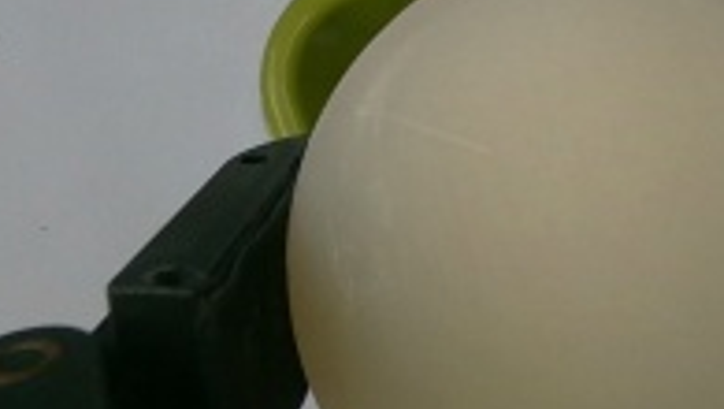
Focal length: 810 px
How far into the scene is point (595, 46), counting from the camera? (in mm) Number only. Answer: 68
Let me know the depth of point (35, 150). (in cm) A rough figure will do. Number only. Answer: 19
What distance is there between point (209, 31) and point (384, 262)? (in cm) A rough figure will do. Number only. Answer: 12
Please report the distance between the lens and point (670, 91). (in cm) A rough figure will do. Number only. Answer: 7
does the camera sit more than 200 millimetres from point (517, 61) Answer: No.
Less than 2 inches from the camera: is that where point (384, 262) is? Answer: No.
